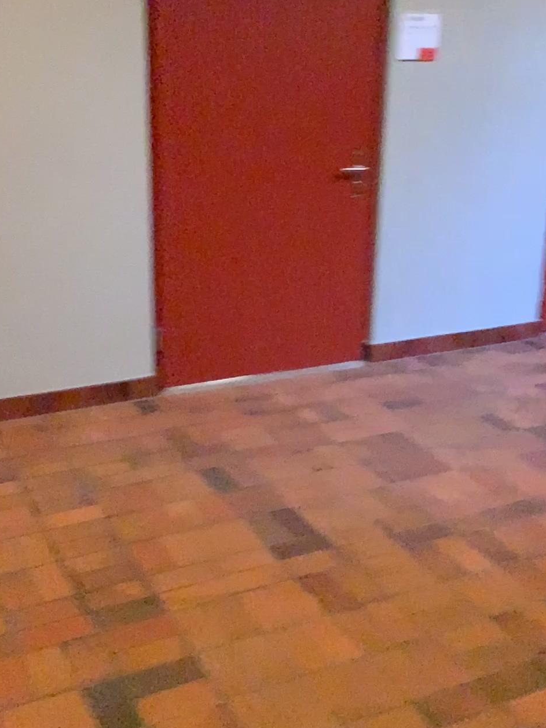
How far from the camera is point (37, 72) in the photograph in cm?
362

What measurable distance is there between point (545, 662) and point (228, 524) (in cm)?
113

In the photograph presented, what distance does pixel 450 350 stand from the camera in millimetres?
4834

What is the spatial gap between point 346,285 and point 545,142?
128cm

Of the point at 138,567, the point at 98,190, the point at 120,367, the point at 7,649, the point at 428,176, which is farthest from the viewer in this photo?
the point at 428,176

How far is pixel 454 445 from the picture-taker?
12.3 feet

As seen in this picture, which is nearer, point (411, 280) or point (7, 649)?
point (7, 649)

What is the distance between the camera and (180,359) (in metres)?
4.38

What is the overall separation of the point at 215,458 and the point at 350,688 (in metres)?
1.40

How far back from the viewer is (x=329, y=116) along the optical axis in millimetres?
4296

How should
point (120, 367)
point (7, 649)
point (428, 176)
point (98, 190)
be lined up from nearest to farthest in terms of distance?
point (7, 649) → point (98, 190) → point (120, 367) → point (428, 176)

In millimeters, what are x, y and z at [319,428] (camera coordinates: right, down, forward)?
(199, 271, 3910)

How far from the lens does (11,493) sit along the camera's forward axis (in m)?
3.31

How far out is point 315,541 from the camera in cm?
304

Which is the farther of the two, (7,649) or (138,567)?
(138,567)

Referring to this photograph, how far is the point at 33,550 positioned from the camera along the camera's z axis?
2957 millimetres

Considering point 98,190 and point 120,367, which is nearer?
point 98,190

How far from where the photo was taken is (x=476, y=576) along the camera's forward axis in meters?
2.86

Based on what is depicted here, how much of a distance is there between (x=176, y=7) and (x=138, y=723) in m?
2.83

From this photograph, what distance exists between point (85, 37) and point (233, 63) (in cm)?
67

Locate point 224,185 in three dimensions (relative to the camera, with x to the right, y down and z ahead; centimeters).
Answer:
(-22, -81, 418)

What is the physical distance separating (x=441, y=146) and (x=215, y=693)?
3109mm

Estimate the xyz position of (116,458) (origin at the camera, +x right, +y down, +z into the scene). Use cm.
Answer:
(-61, 37, 360)
